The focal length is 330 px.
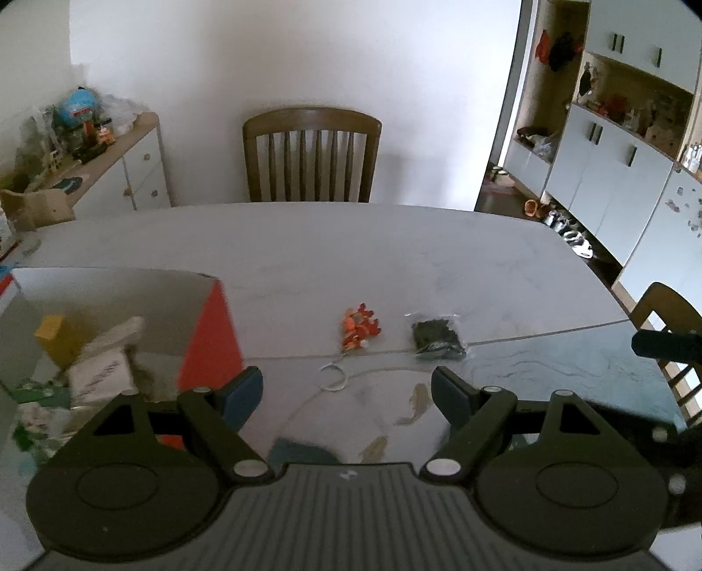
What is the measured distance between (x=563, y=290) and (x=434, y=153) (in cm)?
91.8

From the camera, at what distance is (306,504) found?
0.155ft

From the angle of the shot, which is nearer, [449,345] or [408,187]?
[449,345]

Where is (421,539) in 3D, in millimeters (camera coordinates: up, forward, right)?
(-38, 39, 11)

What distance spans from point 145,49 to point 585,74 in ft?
8.727

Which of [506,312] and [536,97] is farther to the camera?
[536,97]

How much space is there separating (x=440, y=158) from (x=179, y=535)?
134.1 cm

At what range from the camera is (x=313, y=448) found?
24.8 cm

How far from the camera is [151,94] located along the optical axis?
815 millimetres

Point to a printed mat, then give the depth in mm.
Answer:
(549, 365), 323 mm

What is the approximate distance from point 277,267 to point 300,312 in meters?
0.082

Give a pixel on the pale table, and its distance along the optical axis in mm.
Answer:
(351, 255), 433 mm

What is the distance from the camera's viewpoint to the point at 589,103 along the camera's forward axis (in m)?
1.651

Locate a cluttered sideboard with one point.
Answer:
[88,154]

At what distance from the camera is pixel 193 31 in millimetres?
704

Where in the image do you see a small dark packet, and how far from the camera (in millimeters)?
(437, 336), 318 millimeters

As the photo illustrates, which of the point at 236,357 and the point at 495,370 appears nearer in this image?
the point at 236,357

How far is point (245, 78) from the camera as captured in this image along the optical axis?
86.8cm

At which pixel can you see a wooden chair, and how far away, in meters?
(313, 118), 0.938 meters

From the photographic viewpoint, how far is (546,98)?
7.163 feet

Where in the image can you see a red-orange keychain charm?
[361, 327]

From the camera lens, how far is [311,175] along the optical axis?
43.15 inches

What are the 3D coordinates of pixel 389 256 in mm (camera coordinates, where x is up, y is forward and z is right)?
(49, 440, 57)
